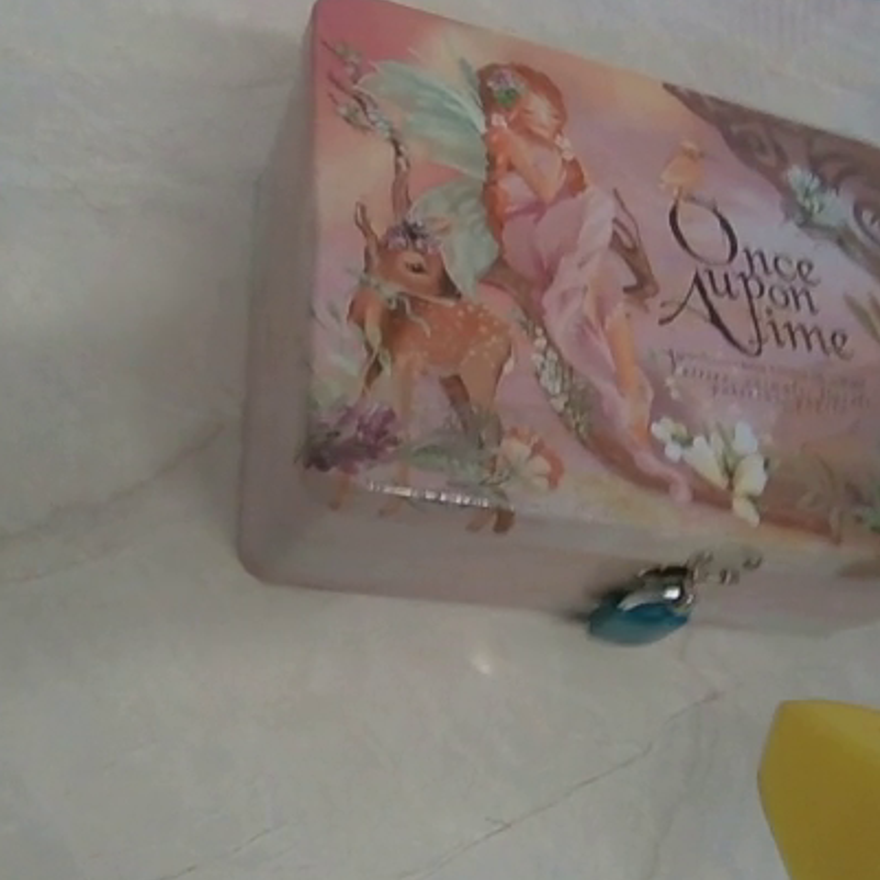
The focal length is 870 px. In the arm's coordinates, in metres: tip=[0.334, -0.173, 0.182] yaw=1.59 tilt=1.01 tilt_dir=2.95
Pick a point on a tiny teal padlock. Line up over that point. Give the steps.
Tiny teal padlock: at (644, 611)
Spot straight below the gripper: (134, 850)
Error right in the picture ≈ 0.139 m
Error up in the picture ≈ 0.063 m
Picture right, in the arm's axes = (cos(yaw), sin(yaw)) = (cos(1.59), sin(1.59)) = (-0.019, 1.000)
Picture up, in the arm's axes = (-sin(yaw), cos(yaw)) = (-1.000, -0.019)
Move = error right × picture right + error up × picture up = 0.139 × (-0.019, 1.000) + 0.063 × (-1.000, -0.019) = (-0.066, 0.138) m
Goal = tip + move = (0.334, -0.173) + (-0.066, 0.138) = (0.268, -0.035) m
Distance to move = √((-0.066)² + 0.138²) = 0.153 m
Already lined up (within 0.02 m)? 0.153 ≥ 0.02, so no
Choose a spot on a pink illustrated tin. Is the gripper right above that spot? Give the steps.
Pink illustrated tin: at (622, 310)
Spot straight below the gripper: (134, 850)
Error right in the picture ≈ 0.116 m
Error up in the picture ≈ 0.138 m
Picture right, in the arm's axes = (cos(yaw), sin(yaw)) = (cos(1.59), sin(1.59)) = (-0.019, 1.000)
Picture up, in the arm's axes = (-sin(yaw), cos(yaw)) = (-1.000, -0.019)
Move = error right × picture right + error up × picture up = 0.116 × (-0.019, 1.000) + 0.138 × (-1.000, -0.019) = (-0.140, 0.113) m
Goal = tip + move = (0.334, -0.173) + (-0.140, 0.113) = (0.194, -0.060) m
Distance to move = √((-0.140)² + 0.113²) = 0.180 m
Lined up (within 0.02 m)? 0.180 ≥ 0.02, so no
